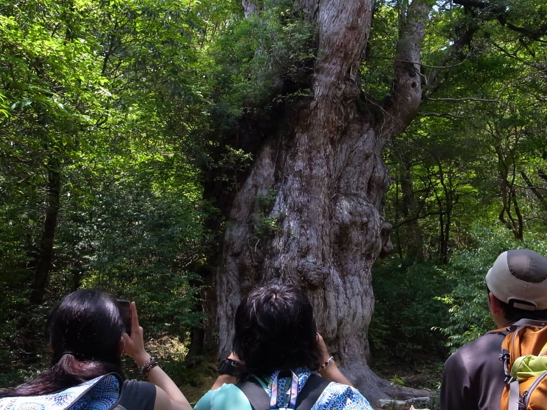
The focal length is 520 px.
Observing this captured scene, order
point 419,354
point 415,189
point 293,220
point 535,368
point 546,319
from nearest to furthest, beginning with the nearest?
point 535,368
point 546,319
point 293,220
point 419,354
point 415,189

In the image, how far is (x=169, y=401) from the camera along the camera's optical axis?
5.94ft

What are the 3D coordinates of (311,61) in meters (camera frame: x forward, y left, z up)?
(8.82, -0.66, 2.48)

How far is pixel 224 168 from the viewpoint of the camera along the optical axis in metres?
9.07

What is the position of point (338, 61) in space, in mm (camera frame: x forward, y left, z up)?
(8619, -1111, 2431)

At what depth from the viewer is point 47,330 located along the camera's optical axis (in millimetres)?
1866

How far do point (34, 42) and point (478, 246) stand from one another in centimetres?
730

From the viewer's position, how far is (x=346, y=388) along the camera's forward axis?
1.74 m

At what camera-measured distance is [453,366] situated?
71.1 inches

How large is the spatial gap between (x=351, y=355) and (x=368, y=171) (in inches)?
125

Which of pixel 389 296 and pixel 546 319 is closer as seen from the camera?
pixel 546 319

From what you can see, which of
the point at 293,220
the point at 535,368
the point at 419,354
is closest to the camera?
the point at 535,368

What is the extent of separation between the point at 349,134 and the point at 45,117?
5.04 metres

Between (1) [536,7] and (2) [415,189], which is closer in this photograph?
(1) [536,7]

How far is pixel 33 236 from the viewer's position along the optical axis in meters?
8.68

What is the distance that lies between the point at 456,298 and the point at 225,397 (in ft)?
26.8

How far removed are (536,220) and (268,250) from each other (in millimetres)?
12103

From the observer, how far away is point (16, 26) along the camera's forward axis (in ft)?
17.6

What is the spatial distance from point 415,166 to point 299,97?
7411mm

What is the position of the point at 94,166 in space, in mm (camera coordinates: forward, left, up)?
(8411, 2857, 625)

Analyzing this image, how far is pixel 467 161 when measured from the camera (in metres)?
12.9

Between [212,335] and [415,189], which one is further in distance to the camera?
[415,189]

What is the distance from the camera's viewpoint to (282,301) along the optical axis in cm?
182
